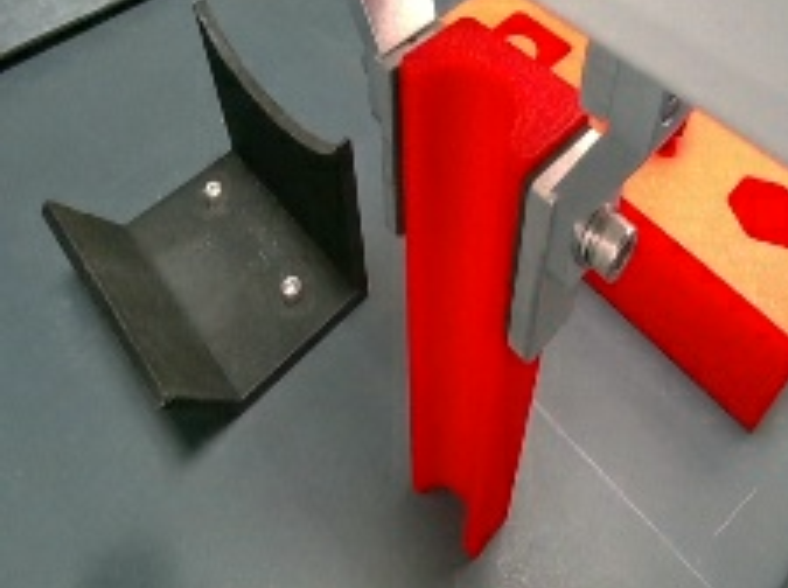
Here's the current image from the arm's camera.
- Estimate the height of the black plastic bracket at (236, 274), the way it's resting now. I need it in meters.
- I'd say 0.062 m.
